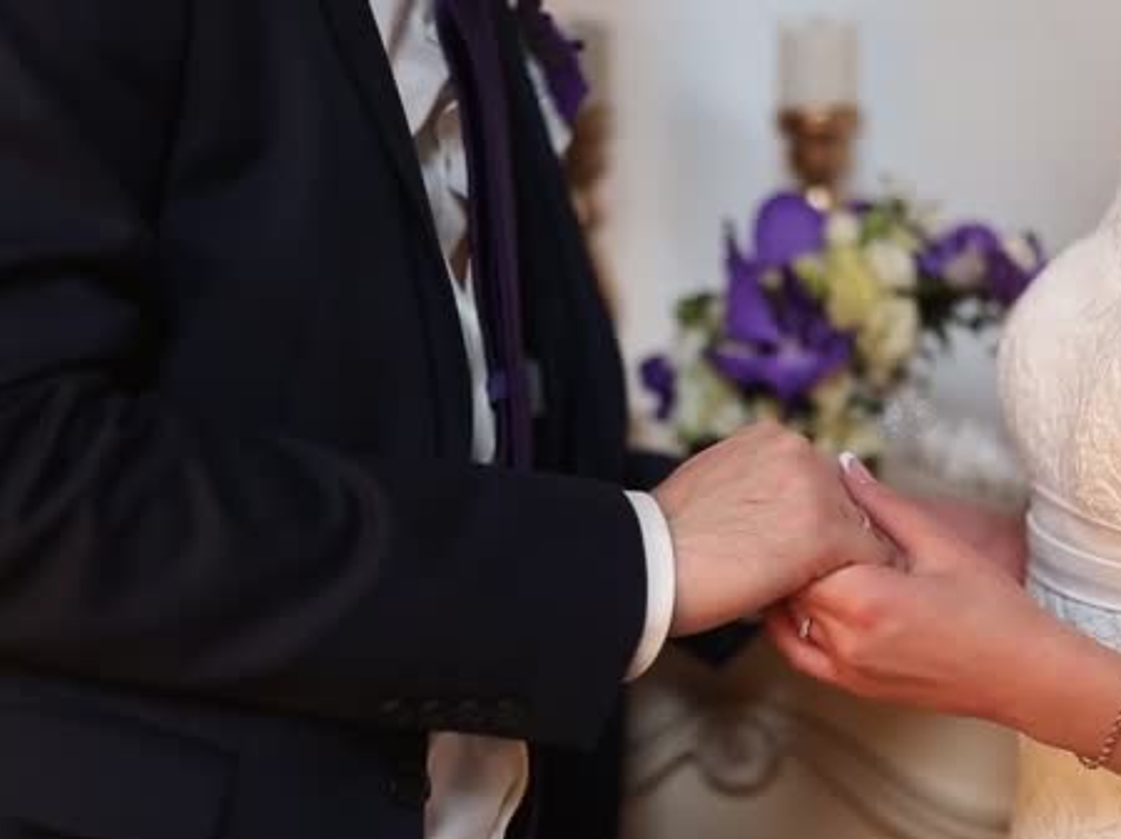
### is the camera less than 3.1 metres away from the flower bouquet at (830, 319)
(Y/N)
Y

### What's the distance from my viewpoint to the white candle at (818, 65) in m? Use a full sentence.
From where the picture was taken, the white candle at (818, 65) is about 1.89 metres away.

### Need the farther of the spot at pixel (1040, 362) and the spot at pixel (190, 690) from the camera. Use a full sentence.
Comparing how far the spot at pixel (1040, 362) and the spot at pixel (190, 690) are from the camera, the farther is the spot at pixel (1040, 362).

